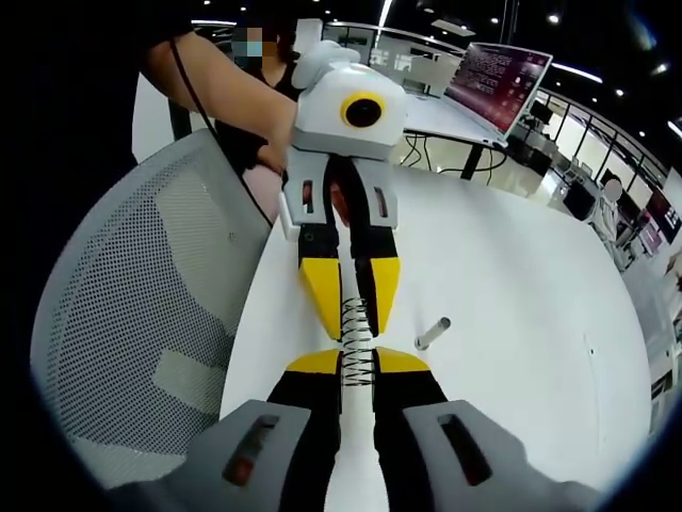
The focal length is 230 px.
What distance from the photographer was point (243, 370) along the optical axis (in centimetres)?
18.4

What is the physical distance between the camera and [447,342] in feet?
0.747

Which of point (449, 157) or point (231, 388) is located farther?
point (449, 157)

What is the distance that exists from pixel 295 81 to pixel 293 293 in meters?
0.214

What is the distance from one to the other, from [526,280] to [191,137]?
0.529m

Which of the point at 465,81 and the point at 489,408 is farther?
the point at 465,81

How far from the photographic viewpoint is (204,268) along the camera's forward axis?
207 mm

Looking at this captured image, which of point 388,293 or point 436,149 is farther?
point 436,149

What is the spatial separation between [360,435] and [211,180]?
0.306 meters

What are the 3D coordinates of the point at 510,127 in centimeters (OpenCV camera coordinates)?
(31.2, -24.5, 30.3)

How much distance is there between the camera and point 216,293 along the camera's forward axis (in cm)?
22.0

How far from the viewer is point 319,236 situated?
13.4cm

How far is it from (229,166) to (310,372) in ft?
0.852

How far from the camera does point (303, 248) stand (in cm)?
13.0

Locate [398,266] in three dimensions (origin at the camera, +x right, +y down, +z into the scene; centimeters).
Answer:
(3.1, 0.8, 14.3)

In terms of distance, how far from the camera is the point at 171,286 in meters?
0.166

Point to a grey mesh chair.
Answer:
[140,321]

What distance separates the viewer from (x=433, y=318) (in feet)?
0.814
